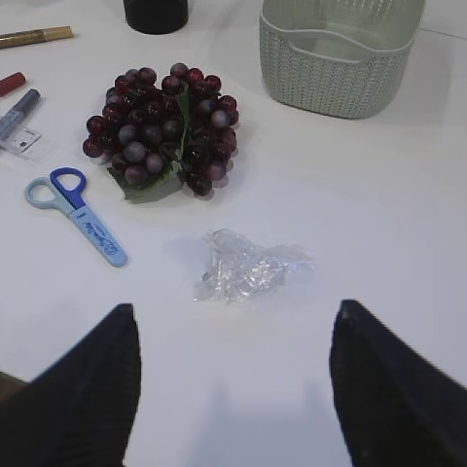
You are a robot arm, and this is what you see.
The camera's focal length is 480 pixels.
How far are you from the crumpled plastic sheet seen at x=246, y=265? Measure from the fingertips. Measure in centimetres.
Approximately 26.7 cm.
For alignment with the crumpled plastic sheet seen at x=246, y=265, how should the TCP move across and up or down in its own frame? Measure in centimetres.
Right by 1.4 cm / down by 12.4 cm.
